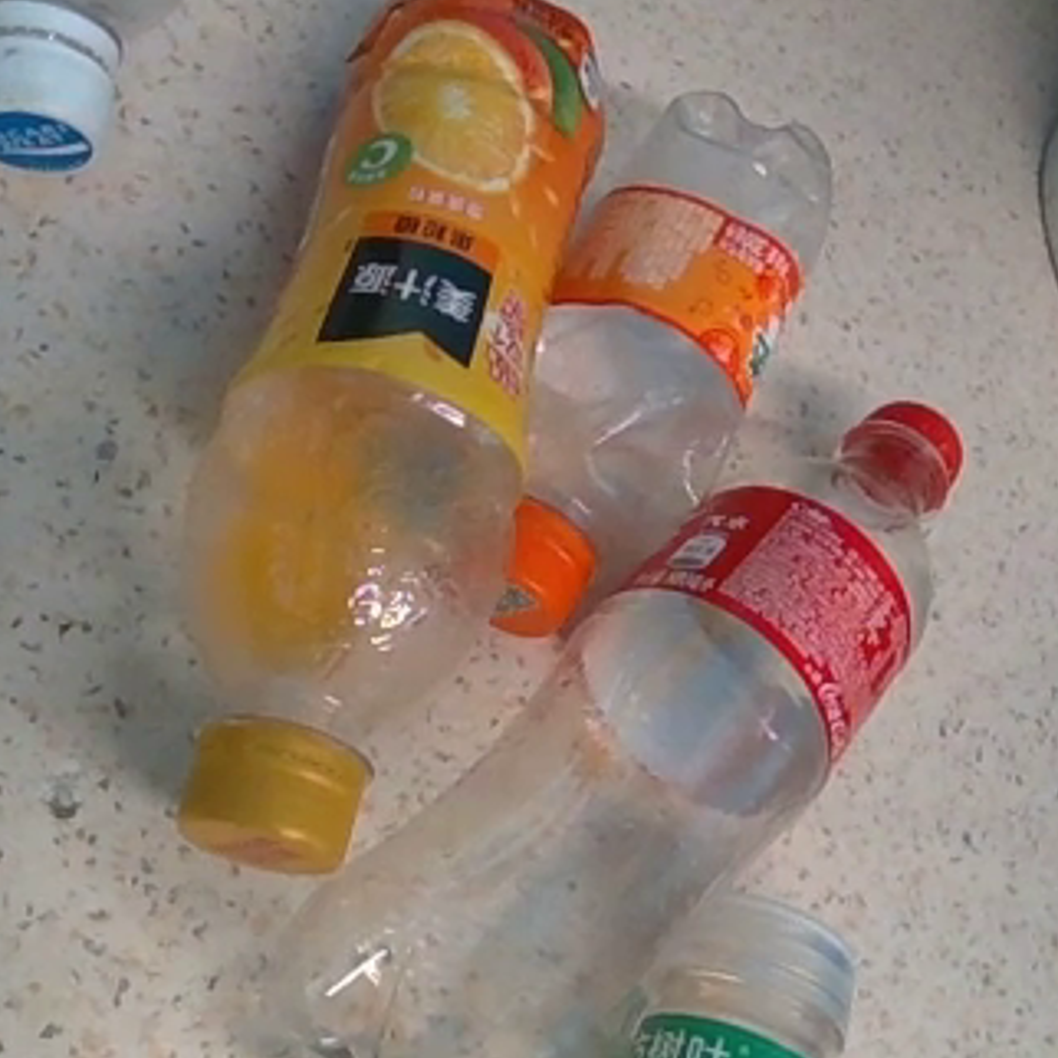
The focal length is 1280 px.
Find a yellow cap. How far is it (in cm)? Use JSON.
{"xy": [274, 790], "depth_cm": 21.0}
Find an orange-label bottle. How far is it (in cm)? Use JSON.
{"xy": [471, 126], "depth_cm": 27.1}
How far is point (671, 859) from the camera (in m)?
0.24
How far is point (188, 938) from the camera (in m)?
0.24
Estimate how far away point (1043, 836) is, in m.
0.38
